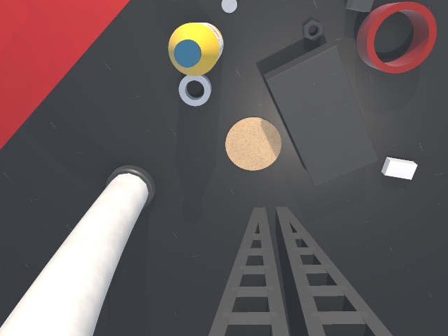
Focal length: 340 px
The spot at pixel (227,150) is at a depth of 24 inches.
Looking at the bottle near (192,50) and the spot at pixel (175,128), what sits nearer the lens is the bottle near (192,50).
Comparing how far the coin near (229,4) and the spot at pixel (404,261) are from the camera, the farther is the spot at pixel (404,261).
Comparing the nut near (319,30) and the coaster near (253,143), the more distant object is the coaster.
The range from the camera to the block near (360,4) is 19 inches.
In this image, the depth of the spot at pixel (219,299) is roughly 30 inches.
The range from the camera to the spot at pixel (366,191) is 25 inches.
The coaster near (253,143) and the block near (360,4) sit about 10 inches from each other.
